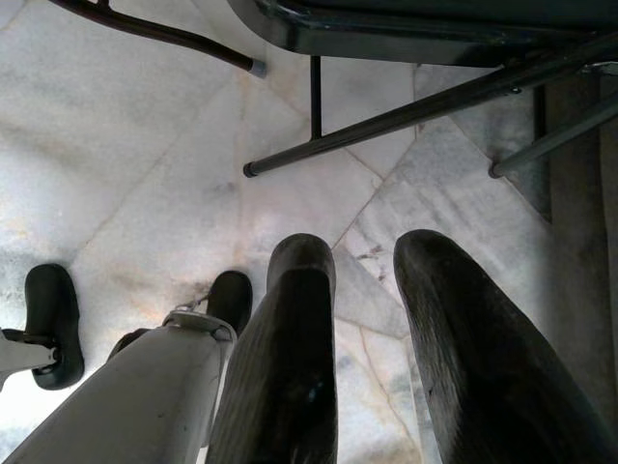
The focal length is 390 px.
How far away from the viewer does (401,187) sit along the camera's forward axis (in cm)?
69.1

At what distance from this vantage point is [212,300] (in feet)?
2.027

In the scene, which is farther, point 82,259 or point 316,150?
point 82,259

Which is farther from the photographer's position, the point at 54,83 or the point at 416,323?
the point at 54,83

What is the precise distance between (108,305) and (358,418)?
1.516ft

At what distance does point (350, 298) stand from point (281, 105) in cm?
35.1

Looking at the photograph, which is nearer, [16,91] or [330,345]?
[330,345]

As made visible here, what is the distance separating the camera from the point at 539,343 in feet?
0.201

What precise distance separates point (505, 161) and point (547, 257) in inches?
8.61

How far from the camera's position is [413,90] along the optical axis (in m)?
0.693

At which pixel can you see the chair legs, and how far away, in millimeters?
[385,125], 403 millimeters

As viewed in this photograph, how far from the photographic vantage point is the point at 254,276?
665 millimetres

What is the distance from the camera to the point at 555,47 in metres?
0.279

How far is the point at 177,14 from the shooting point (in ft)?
2.151

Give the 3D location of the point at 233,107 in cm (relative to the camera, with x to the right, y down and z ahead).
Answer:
(-12.7, -20.1, 66.3)

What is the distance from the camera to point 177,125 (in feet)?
2.148

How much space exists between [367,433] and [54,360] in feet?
1.702

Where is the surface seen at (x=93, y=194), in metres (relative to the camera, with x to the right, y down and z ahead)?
(-0.351, -0.053, 0.640)

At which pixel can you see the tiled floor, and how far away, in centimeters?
(125,155), 64.7 centimeters
